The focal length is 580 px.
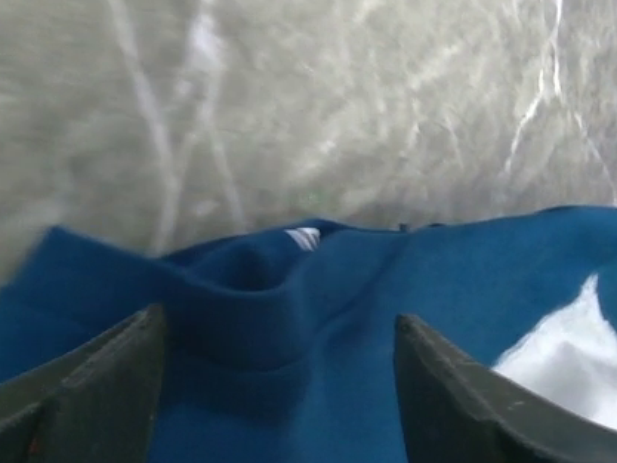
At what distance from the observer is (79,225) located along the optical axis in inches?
6.88

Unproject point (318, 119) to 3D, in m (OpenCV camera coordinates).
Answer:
(0.004, -0.043, 0.227)

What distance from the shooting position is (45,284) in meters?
0.15

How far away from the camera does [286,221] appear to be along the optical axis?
221mm

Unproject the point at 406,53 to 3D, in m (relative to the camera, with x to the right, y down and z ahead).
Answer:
(0.042, -0.077, 0.254)

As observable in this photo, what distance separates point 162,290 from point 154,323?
15 millimetres

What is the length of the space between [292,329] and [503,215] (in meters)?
0.18

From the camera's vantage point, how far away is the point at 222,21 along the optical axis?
20.0cm

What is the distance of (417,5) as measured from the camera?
256 mm

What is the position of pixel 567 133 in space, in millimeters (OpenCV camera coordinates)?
(149, -56, 335)

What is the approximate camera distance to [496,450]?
71 millimetres

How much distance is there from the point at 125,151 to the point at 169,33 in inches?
1.63

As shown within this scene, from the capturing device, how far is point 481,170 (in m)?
0.29

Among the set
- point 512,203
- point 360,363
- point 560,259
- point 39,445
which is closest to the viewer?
point 39,445

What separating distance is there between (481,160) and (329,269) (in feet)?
0.47

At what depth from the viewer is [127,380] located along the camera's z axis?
0.382ft

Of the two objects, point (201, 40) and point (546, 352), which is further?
point (546, 352)

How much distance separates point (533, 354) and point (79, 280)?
0.593 feet

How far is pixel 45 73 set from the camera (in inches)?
6.56

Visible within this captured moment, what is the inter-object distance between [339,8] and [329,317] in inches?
4.97

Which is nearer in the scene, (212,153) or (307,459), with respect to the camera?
(307,459)

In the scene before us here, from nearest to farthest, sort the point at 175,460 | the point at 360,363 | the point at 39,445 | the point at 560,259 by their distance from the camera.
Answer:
1. the point at 39,445
2. the point at 175,460
3. the point at 360,363
4. the point at 560,259

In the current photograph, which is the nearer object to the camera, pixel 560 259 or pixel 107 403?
pixel 107 403
